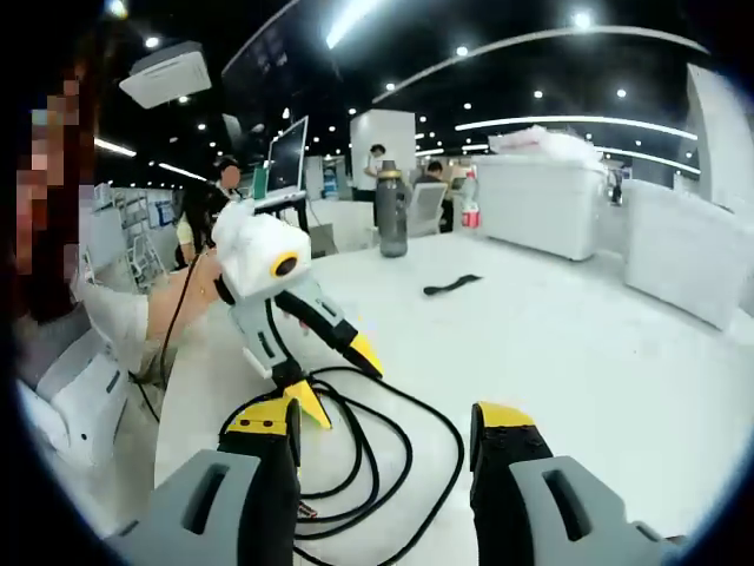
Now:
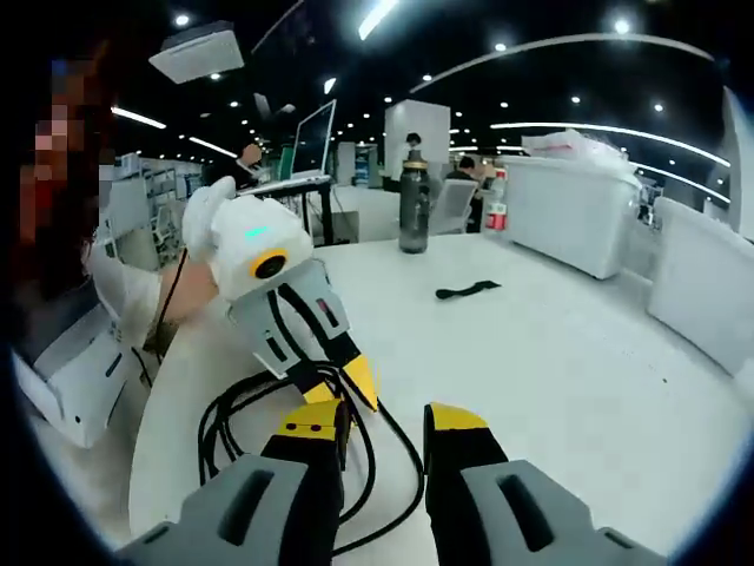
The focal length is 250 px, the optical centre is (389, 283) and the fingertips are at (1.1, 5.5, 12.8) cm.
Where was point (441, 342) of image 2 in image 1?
[436, 334]
